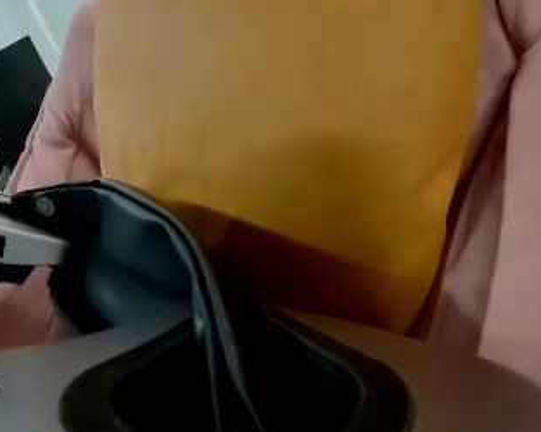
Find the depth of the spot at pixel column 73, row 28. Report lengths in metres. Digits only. 0.289
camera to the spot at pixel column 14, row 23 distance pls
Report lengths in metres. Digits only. 0.966
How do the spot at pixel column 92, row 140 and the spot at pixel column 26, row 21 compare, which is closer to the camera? spot at pixel column 92, row 140
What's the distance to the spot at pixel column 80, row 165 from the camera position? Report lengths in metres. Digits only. 0.305
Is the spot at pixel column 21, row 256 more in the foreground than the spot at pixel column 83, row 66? yes
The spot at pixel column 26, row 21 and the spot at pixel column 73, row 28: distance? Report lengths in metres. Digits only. 1.795
